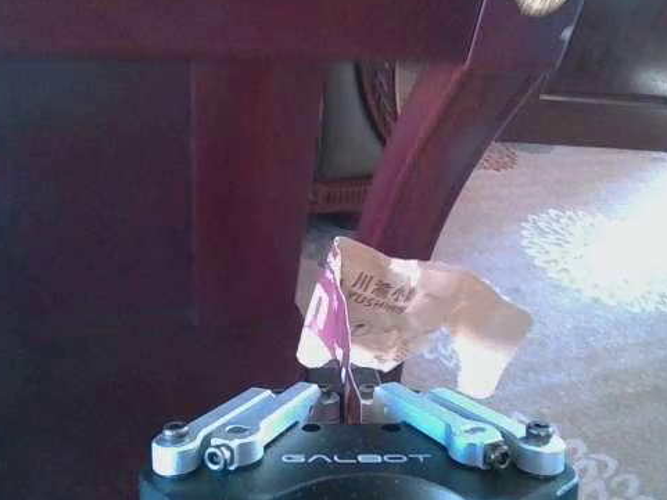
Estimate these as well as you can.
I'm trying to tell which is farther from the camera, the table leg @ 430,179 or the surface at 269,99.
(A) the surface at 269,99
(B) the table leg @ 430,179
(A)
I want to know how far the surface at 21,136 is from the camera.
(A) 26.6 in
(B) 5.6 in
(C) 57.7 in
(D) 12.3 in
(A)
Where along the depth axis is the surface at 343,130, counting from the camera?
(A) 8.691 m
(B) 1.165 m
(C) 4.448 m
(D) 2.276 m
(B)
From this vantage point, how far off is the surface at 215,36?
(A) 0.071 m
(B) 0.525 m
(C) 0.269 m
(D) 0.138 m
(C)
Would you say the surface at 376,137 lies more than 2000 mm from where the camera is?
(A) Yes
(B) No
(B)
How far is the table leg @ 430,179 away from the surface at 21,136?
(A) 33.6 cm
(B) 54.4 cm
(B)
